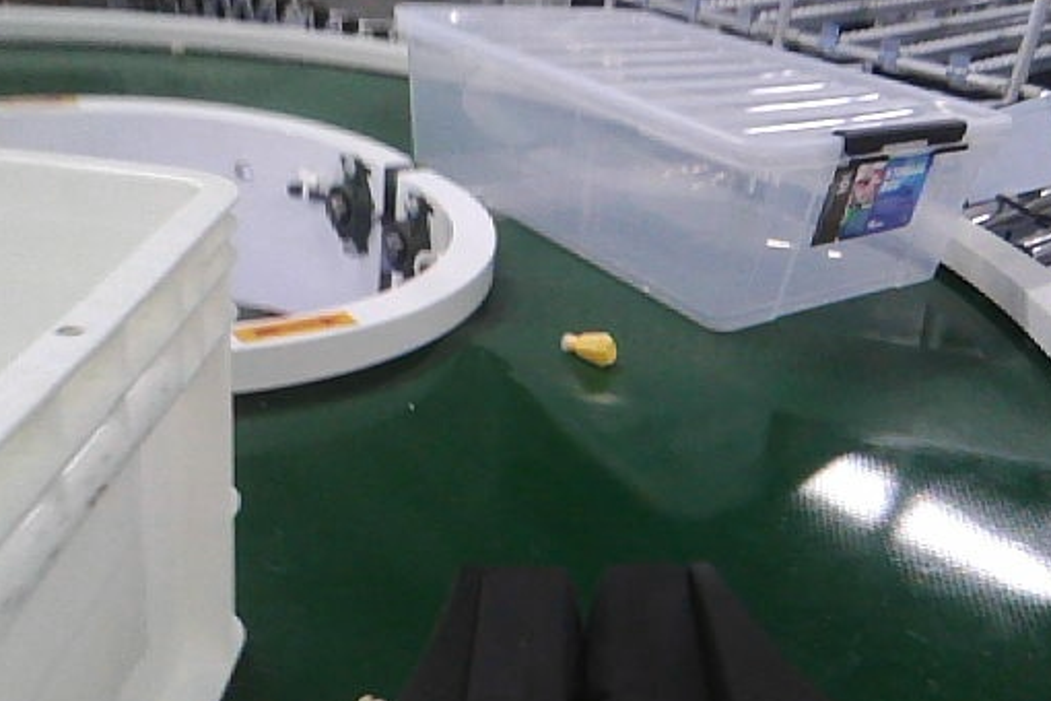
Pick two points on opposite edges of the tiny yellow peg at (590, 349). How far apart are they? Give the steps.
True span ≈ 4.3 cm
Opposite edges: (563, 349), (617, 349)
Span in pixels = 617 - 563 = 54 px
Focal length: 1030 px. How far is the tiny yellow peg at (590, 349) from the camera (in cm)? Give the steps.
Depth = focal length · true span / span in pixels = 1030 · 4.3 / 54 = 82.0 cm
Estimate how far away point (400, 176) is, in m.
1.072
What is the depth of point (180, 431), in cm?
39.4
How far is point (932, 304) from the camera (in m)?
0.976
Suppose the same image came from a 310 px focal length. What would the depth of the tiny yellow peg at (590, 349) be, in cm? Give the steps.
Depth = focal length · true span / span in pixels = 310 · 4.3 / 54 = 24.7 cm
